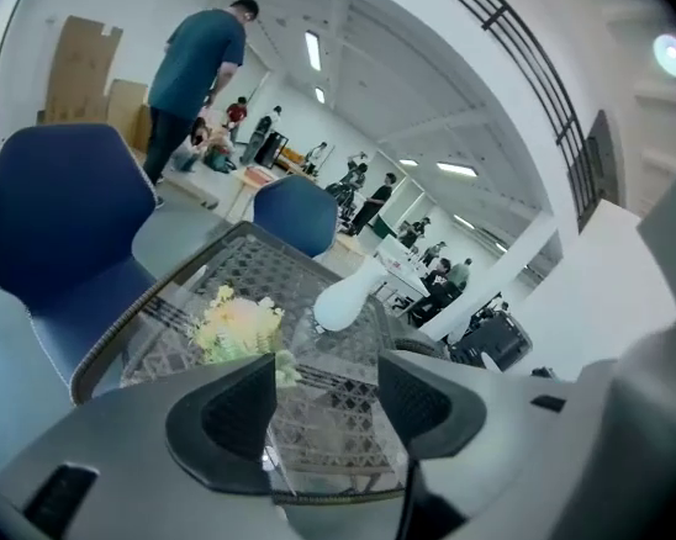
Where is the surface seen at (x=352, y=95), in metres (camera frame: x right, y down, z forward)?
(0.379, -4.015, 3.323)

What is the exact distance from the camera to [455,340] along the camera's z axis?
2.645 meters

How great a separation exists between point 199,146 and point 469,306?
13.939 feet

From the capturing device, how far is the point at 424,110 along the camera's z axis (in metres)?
2.315

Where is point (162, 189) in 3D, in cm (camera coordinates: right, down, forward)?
(-172.6, -79.1, 130.8)

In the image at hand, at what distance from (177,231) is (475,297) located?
3.317 metres

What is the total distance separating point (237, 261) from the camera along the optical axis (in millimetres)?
440

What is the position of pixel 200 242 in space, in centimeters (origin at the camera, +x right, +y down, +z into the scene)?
(-105.9, -21.0, 122.2)

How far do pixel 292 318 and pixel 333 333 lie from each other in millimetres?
117

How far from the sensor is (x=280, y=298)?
448 millimetres

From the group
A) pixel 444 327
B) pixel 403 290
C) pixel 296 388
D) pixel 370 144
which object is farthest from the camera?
pixel 370 144

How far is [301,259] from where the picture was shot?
634 mm

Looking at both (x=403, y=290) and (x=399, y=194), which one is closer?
(x=403, y=290)

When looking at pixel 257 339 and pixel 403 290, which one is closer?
pixel 257 339

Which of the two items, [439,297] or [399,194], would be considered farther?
[399,194]

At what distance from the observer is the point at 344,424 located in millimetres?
298

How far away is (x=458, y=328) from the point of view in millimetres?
2653

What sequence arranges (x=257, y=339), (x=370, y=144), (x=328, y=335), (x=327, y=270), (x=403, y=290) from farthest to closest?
(x=370, y=144)
(x=403, y=290)
(x=327, y=270)
(x=328, y=335)
(x=257, y=339)

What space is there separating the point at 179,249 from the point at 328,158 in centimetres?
522.4

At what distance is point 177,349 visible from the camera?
0.217 metres

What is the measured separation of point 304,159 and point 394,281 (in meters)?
4.657

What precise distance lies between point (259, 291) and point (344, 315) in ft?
0.684

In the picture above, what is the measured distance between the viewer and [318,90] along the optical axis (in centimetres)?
342.4
